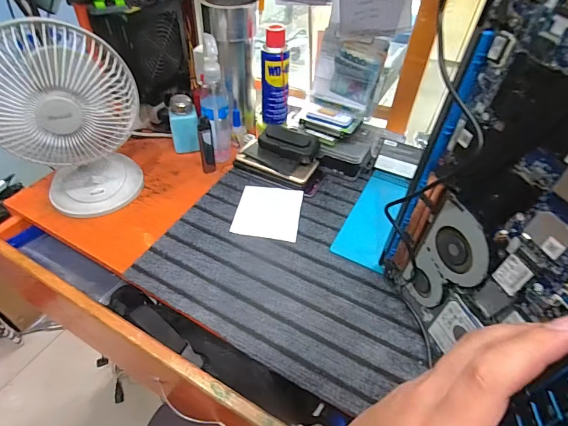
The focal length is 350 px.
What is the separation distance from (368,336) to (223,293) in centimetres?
19.2

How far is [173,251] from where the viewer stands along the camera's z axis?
0.51m

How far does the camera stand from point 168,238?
1.732 ft

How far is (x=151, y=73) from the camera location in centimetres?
63.8

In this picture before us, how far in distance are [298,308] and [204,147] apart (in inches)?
12.96

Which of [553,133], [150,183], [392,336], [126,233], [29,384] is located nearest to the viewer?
[553,133]

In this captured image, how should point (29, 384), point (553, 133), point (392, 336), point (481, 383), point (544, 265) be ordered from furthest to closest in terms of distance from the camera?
point (29, 384), point (392, 336), point (544, 265), point (553, 133), point (481, 383)

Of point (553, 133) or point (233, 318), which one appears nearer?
point (553, 133)

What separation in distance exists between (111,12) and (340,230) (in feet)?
1.67

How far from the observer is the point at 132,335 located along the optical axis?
42.2 cm

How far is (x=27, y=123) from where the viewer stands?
1.399 feet

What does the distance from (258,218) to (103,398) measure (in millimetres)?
905

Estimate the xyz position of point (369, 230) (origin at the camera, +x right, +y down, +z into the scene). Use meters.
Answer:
(0.129, 0.027, 0.553)

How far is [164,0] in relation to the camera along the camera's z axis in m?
0.61

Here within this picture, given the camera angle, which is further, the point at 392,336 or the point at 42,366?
the point at 42,366

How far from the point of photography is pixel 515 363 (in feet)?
0.59

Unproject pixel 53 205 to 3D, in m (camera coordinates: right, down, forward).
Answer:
(-0.386, -0.013, 0.560)

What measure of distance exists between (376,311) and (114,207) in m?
0.44

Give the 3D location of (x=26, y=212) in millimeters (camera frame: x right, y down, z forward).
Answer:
(-432, -2, 558)

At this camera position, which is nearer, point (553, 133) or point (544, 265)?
point (553, 133)

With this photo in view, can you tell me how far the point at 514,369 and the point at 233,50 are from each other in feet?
2.00

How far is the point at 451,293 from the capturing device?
0.37 m

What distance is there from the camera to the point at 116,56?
0.46 meters
